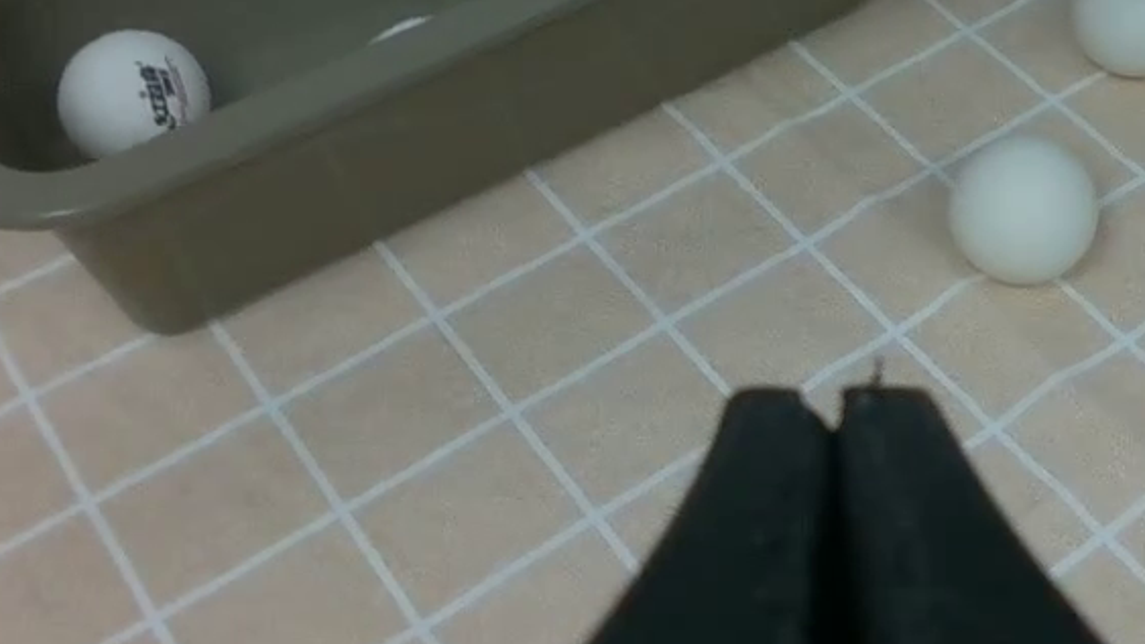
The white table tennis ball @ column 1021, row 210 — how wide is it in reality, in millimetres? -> Around 40 mm, I'd say.
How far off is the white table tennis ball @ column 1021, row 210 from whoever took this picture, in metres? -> Roughly 0.492 m.
